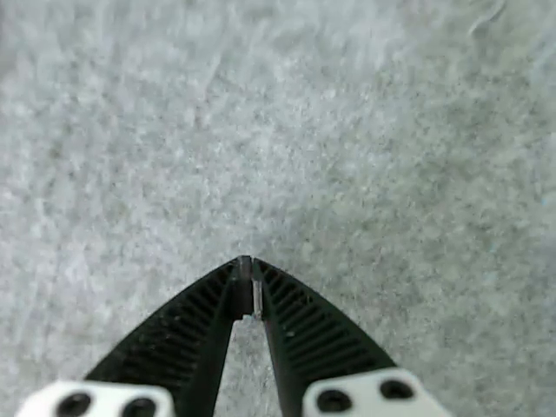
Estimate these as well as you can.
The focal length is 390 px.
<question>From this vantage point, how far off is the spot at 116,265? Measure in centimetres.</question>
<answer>It's roughly 13.5 centimetres from the lens.</answer>
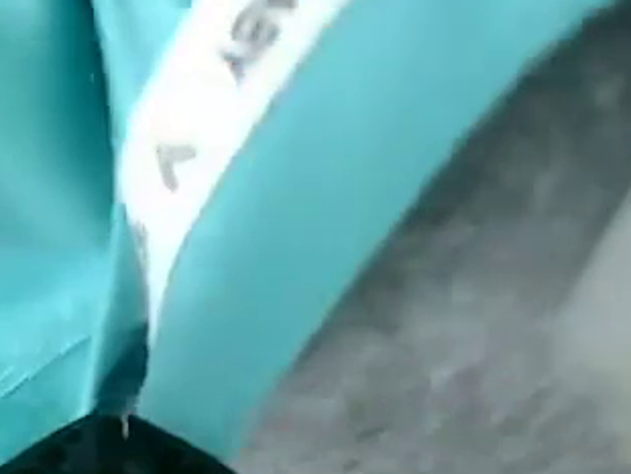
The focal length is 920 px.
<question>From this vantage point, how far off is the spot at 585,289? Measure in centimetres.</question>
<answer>It's roughly 10.6 centimetres from the lens.</answer>
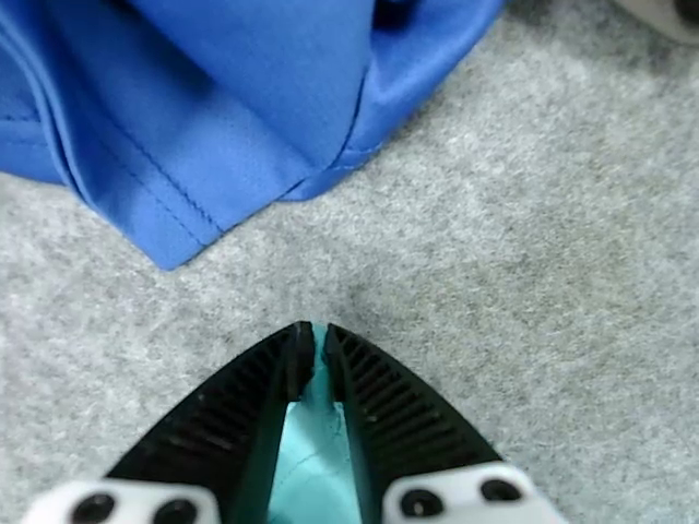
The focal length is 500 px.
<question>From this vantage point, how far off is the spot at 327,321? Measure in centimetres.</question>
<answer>It's roughly 14.6 centimetres from the lens.</answer>
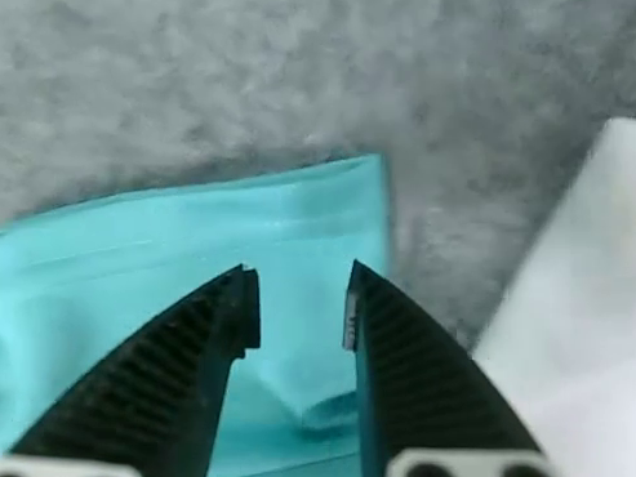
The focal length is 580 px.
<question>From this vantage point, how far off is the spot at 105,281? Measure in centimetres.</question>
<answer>It's roughly 14.8 centimetres from the lens.</answer>
